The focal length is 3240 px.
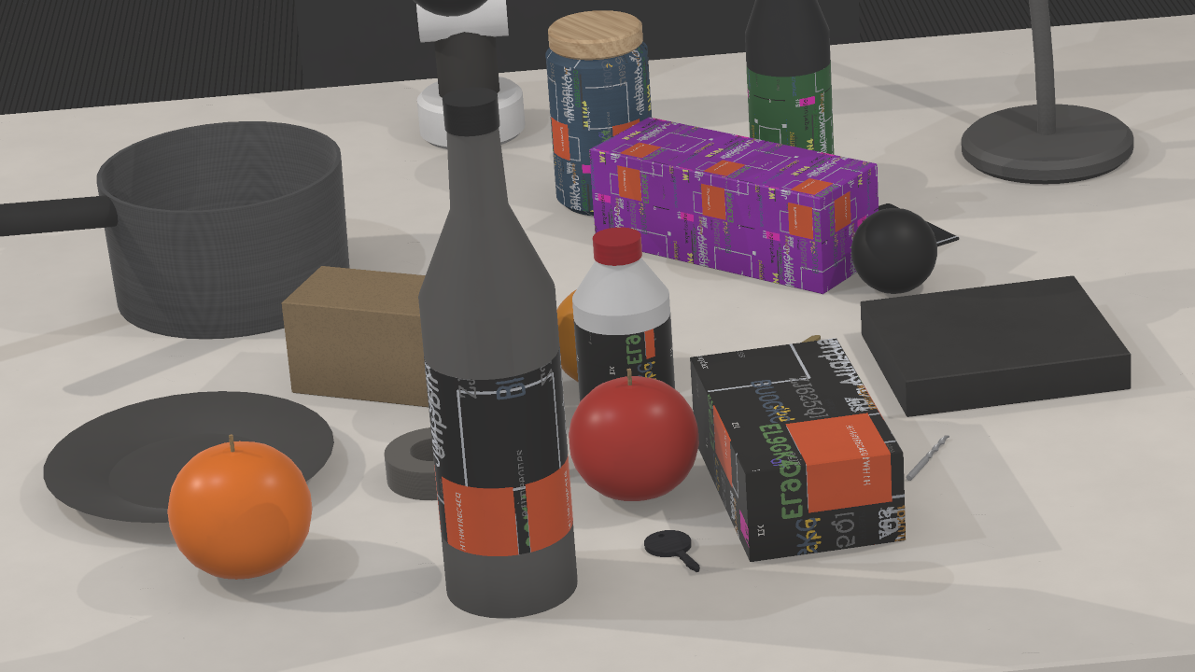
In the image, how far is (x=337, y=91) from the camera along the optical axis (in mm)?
2654

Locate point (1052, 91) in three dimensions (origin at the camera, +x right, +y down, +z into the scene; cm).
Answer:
(33.7, -18.1, 240.2)

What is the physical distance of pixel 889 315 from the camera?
2120 mm

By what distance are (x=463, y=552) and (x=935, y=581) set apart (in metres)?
0.27

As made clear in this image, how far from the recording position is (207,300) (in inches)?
86.85

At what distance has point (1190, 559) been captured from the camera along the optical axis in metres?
1.85

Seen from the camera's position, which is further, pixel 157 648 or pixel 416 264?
pixel 416 264

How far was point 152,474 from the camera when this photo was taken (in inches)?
79.79

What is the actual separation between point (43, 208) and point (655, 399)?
19.50 inches

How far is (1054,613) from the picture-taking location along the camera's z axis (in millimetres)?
1805

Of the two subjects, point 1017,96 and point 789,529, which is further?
point 1017,96

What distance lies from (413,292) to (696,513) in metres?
0.28

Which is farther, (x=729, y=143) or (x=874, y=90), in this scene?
(x=874, y=90)

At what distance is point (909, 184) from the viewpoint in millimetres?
2391

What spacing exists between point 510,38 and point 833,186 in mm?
1776

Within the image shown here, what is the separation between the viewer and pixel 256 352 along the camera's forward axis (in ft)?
7.20

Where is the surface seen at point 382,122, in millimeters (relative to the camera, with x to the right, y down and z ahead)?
(-171, -170, 2580)

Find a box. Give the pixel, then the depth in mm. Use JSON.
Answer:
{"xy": [994, 345], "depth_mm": 2068}

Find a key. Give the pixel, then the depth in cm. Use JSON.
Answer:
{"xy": [671, 546], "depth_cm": 189.9}
